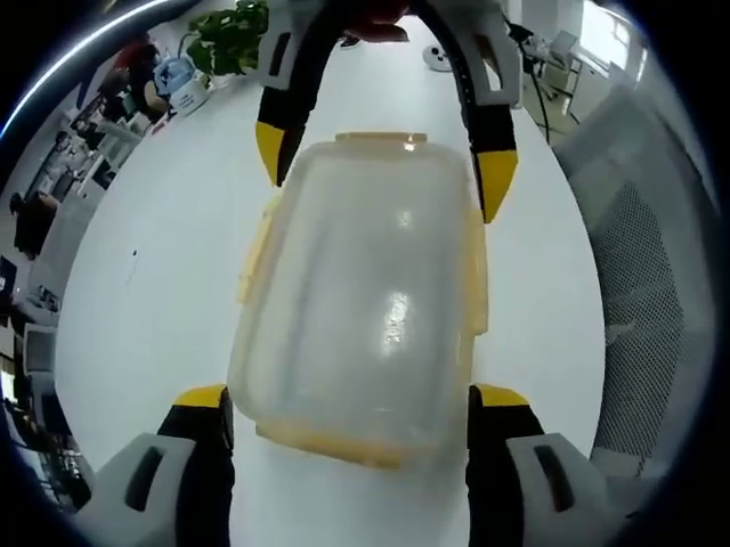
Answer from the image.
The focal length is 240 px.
Q: depth from camera for the spot at pixel (204, 373)
A: approx. 16.9 cm
Q: Can you tell me whether the spot at pixel (221, 422) or the white table located at (170, 252) is closer to the camera?
A: the spot at pixel (221, 422)
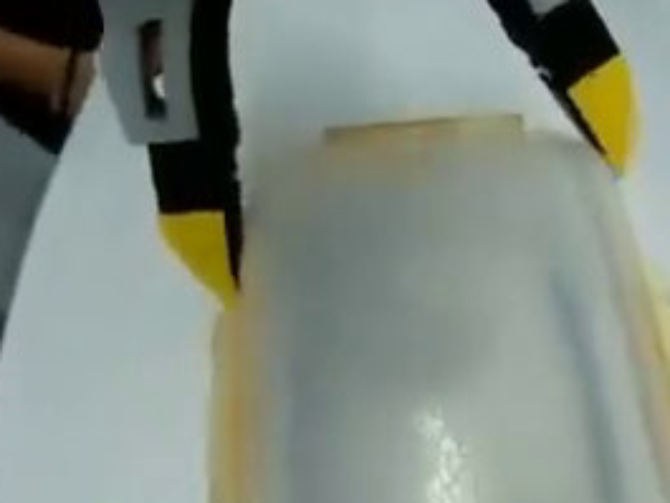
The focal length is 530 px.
Q: depth from camera for the container located at (456, 468)
A: approx. 13.7 cm
Q: Can you tell me whether the spot at pixel (400, 436) or the spot at pixel (403, 231) is closer to the camera?
A: the spot at pixel (400, 436)
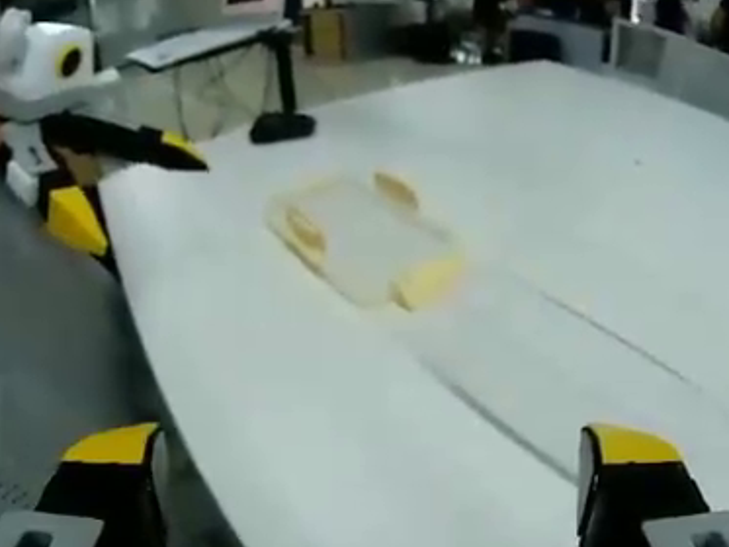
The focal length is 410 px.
Q: depth from camera for the spot at pixel (612, 227)
A: approx. 34.7 cm
Q: Can you tell me whether the stand located at (284, 124) or the spot at pixel (696, 104) is closer to the camera?
A: the stand located at (284, 124)
